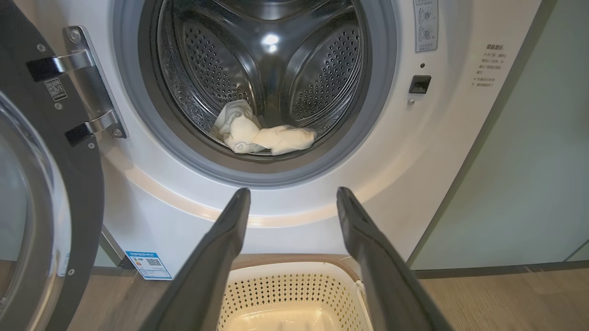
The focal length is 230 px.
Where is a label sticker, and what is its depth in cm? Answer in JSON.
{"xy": [54, 85], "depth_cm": 21.4}
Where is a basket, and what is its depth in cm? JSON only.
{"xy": [295, 295], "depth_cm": 49.5}
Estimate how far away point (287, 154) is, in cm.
40.0
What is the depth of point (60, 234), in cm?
17.3
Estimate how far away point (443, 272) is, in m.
0.564
